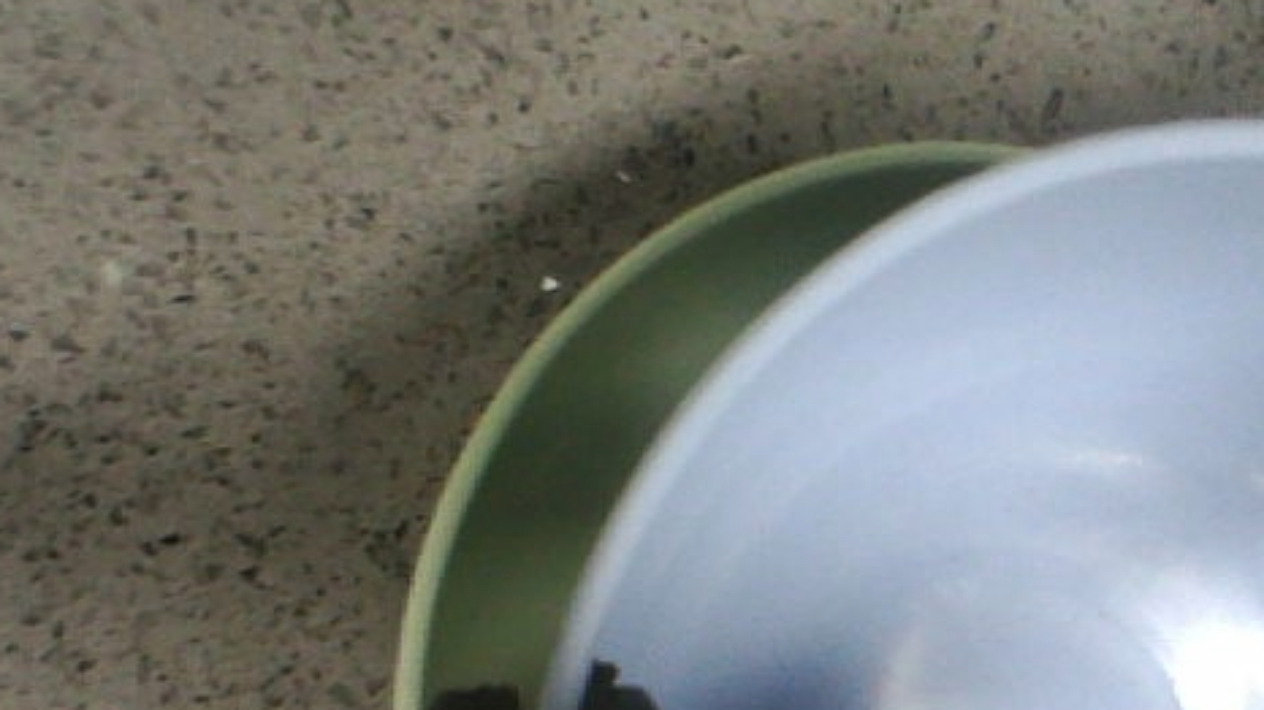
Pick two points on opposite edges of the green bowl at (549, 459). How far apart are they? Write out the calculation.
Physical span ≈ 8.6 cm
Edge pixels: (394, 686), (855, 153)
Span in the image = √((855 − 394)² + (686 − 153)²) = 705 px
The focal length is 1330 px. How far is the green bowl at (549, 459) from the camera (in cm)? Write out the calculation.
Depth = focal length × physical span ÷ span in the image = 1330 × 8.6 ÷ 705 = 16.2 cm
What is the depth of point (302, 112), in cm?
19.9
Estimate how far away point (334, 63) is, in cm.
20.0
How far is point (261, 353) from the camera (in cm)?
19.8
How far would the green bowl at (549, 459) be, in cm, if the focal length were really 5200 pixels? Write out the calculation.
Depth = focal length × physical span ÷ span in the image = 5200 × 8.6 ÷ 705 = 63.4 cm
